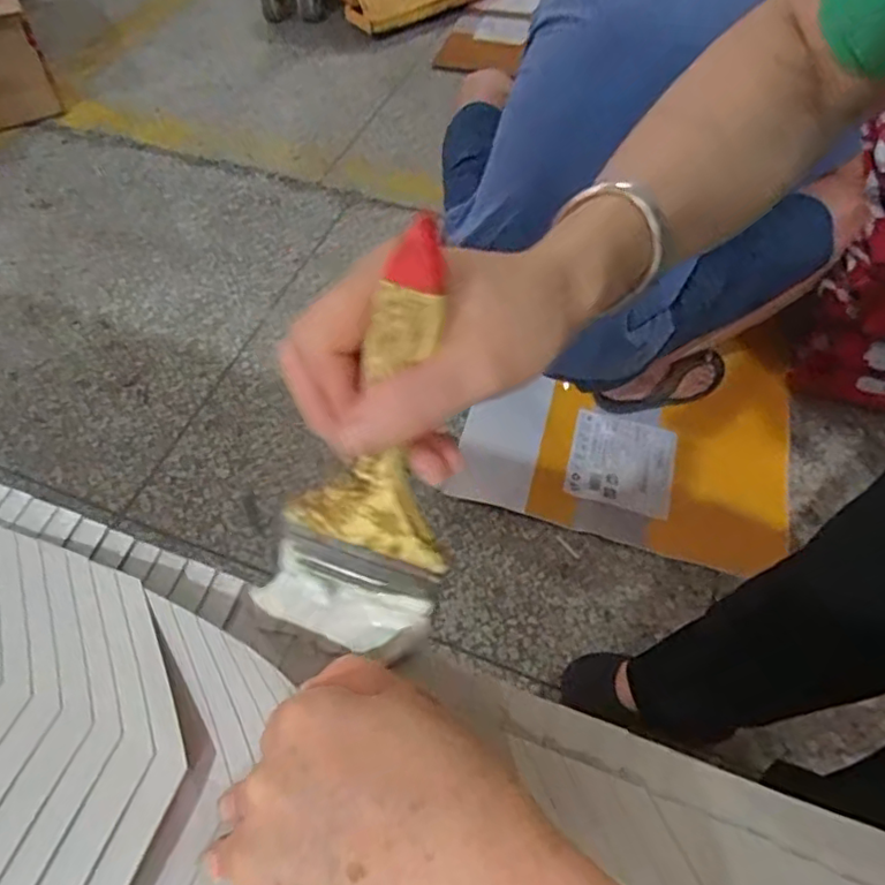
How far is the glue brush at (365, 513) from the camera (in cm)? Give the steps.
Opposite edges: (434, 216), (273, 618)
Physical size parallel to the image plane: about 16.6 cm
Apparent size = sqrt((434 - 273)^2 + (618 - 216)^2) = 433 px
Focal length: about 670 px
Depth = focal length * physical size / apparent size = 670 * 16.6 / 433 = 25.7 cm
